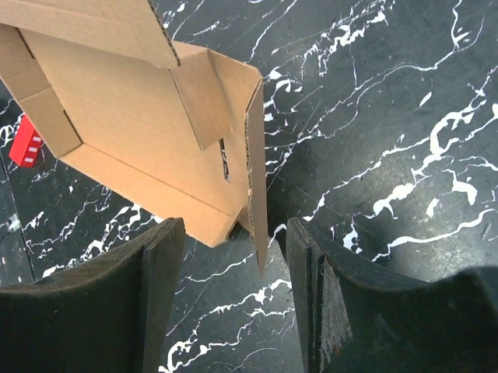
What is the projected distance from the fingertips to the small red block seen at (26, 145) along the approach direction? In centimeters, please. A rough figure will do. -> 18 centimeters.
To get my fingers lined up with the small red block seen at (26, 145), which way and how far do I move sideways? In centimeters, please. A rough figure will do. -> Left: 24 centimeters.
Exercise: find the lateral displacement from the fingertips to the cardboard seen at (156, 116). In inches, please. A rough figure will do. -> Left: 2 inches.
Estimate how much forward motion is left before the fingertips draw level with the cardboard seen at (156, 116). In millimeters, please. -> 88 millimeters.
